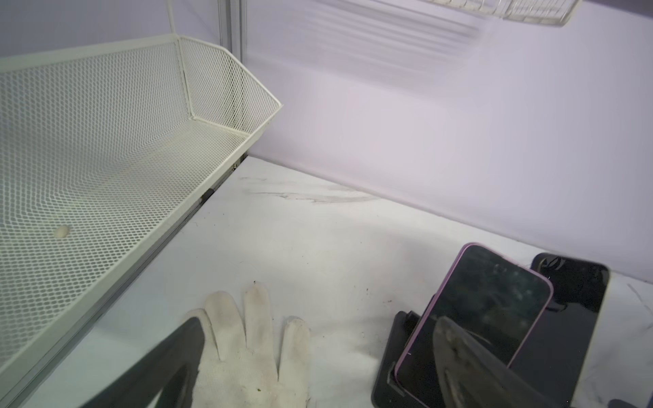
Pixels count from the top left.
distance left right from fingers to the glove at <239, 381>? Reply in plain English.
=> The side-to-side move that centers the gripper on the glove at <239, 381> is 8.5 centimeters to the left.
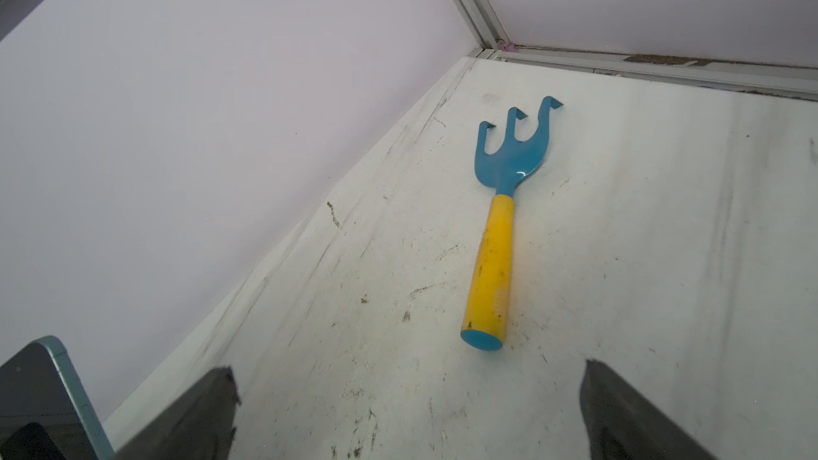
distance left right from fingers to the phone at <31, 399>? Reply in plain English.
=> The side-to-side move that centers the gripper on the phone at <31, 399> is 21.8 centimeters to the left.
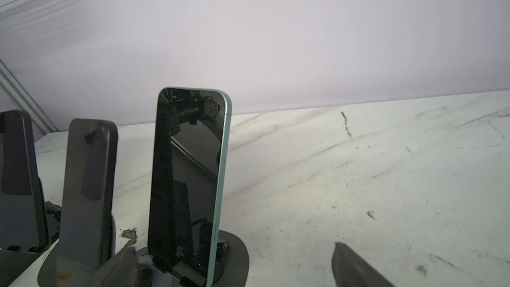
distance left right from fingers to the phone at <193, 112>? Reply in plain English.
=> The side-to-side move that centers the gripper on the phone at <193, 112> is 3.0 centimeters to the left.
